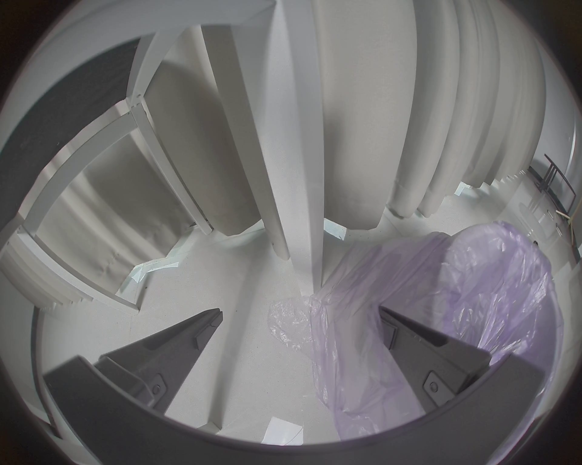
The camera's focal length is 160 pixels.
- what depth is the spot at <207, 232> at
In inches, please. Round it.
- About 18 in
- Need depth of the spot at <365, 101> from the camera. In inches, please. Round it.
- About 7 in
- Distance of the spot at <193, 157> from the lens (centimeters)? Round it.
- About 25 cm
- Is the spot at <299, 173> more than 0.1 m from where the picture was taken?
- No
